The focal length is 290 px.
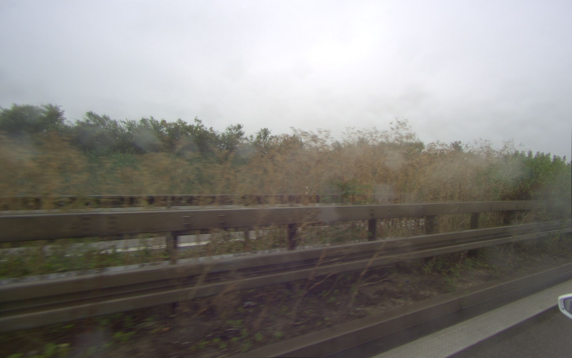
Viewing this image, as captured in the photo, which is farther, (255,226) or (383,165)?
(383,165)

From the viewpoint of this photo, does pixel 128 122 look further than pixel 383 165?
Yes

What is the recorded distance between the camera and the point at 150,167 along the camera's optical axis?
2.89m

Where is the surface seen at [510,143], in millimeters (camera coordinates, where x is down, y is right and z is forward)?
(-762, 4751, 6261)

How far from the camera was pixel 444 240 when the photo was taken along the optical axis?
14.8 ft

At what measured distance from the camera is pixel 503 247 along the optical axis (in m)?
6.02

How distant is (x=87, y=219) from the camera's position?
7.59ft

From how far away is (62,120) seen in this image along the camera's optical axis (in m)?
24.8

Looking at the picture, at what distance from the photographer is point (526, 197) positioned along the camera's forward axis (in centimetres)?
636

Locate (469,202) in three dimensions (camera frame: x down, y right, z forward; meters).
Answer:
(0.36, 3.17, 5.13)

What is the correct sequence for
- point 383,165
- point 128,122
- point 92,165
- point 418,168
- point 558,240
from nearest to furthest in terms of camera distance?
point 92,165, point 383,165, point 418,168, point 558,240, point 128,122

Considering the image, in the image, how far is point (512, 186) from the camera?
614 centimetres

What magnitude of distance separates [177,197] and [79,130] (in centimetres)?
2596

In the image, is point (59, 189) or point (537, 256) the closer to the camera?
point (59, 189)

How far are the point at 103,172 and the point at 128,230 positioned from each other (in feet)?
3.58

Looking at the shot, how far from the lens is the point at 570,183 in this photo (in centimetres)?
654

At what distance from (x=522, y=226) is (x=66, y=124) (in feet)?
97.1

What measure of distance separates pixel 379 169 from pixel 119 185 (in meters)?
3.39

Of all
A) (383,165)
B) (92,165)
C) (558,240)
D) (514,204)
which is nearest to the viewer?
(92,165)

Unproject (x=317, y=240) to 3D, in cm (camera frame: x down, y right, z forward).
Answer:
(78, 41, 403)

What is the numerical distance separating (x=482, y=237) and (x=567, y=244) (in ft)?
10.7

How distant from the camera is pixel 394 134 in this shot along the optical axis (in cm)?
491

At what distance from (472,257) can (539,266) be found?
3.34ft
